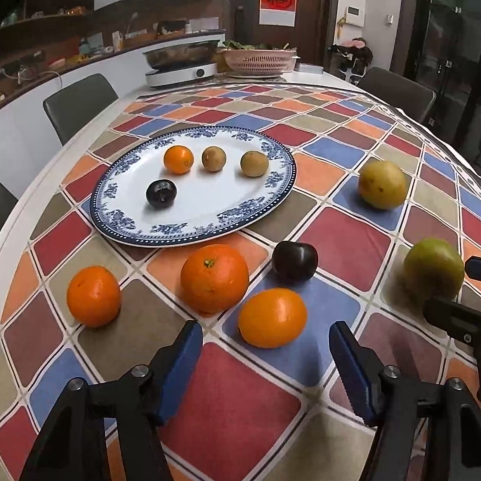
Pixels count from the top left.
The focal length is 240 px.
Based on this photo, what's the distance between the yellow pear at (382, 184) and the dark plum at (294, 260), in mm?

115 millimeters.

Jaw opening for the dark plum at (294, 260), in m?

0.029 meters.

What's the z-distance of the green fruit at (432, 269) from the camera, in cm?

12.7 centimeters.

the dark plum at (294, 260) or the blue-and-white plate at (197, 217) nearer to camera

The dark plum.

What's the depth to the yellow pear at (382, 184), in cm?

18.3 centimeters.

